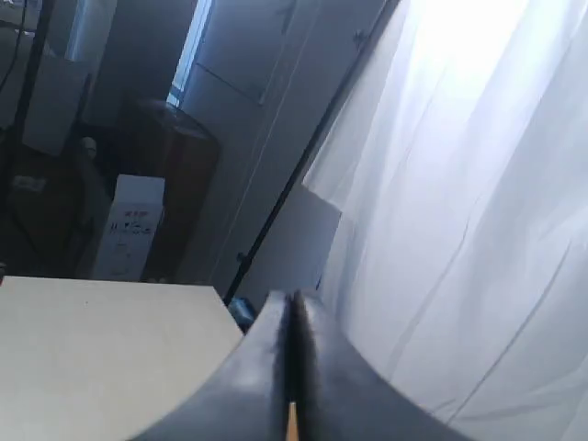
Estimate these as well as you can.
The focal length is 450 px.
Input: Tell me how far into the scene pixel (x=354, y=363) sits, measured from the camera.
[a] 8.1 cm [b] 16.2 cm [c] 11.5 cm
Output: [a] 8.1 cm
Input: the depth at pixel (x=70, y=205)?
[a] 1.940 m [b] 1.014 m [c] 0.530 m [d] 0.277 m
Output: [a] 1.940 m
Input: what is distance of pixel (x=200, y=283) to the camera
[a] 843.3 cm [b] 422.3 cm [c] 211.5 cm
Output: [c] 211.5 cm
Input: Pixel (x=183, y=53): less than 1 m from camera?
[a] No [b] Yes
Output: [a] No
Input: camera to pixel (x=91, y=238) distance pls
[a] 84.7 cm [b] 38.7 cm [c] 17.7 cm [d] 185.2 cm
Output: [d] 185.2 cm
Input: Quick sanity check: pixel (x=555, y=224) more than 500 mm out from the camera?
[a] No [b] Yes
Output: [b] Yes
